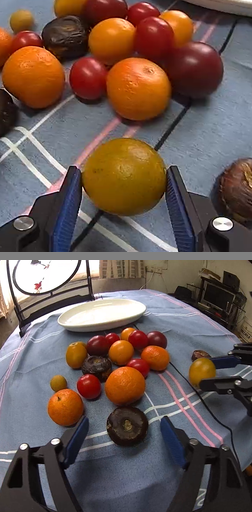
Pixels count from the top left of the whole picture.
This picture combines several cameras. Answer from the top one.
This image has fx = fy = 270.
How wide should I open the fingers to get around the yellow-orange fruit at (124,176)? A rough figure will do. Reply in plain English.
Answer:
To grasp the yellow-orange fruit at (124,176), the gripper must open about 4cm.
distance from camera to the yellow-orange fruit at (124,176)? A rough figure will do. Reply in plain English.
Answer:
From the viewpoint of this photo, the yellow-orange fruit at (124,176) is 11cm away.
